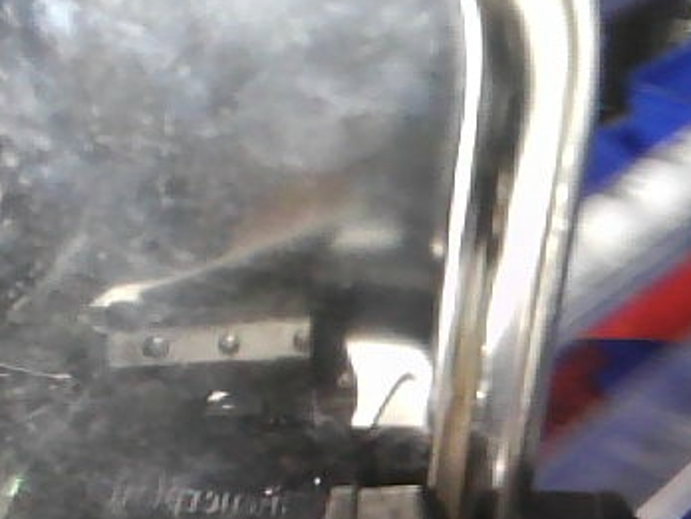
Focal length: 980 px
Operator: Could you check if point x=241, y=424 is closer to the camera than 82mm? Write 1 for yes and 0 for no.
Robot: 0
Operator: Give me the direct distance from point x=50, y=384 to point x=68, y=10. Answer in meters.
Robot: 0.047m
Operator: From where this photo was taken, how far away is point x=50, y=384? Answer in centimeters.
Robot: 13.3cm
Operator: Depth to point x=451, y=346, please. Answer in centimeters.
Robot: 13.0cm
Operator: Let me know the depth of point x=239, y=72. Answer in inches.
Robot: 5.0in
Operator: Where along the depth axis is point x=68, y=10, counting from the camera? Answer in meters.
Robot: 0.129m
